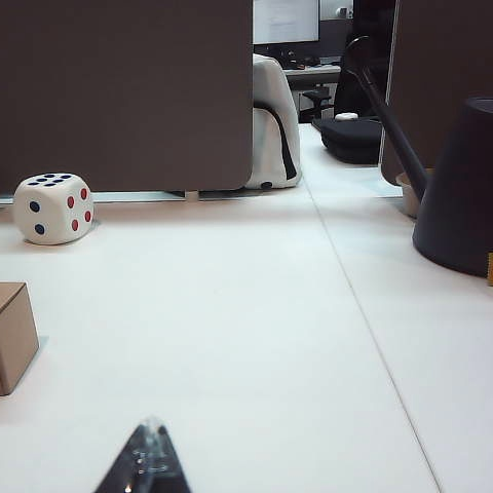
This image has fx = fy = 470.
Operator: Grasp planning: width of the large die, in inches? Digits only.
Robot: 4.1
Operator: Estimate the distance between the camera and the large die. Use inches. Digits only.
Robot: 24.0
